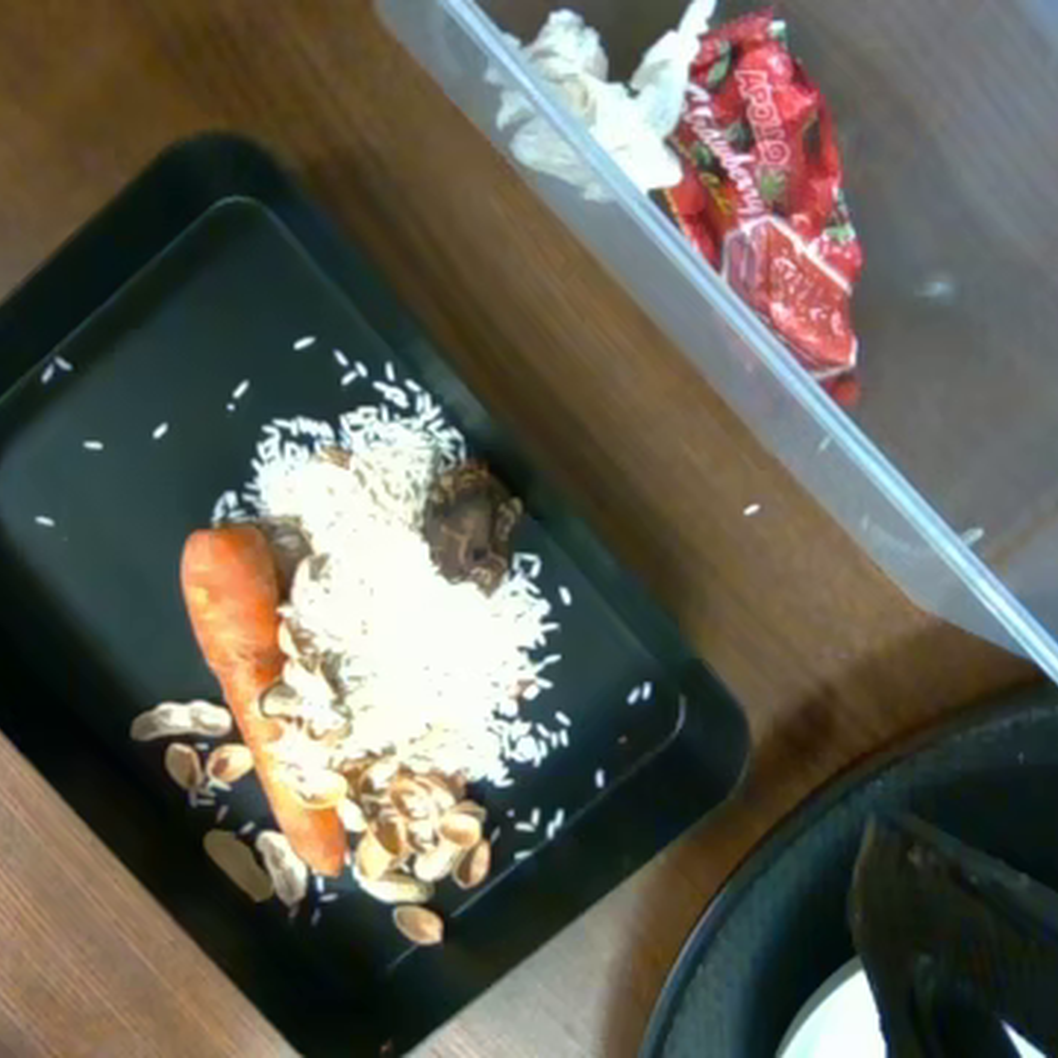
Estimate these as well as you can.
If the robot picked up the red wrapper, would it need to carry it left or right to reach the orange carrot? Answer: Left.
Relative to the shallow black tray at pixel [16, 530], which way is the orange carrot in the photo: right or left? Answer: Right.
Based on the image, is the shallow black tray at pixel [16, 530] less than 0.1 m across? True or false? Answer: False.
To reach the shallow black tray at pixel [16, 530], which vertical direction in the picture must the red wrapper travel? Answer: Down.
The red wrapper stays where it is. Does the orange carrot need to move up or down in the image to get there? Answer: Up.
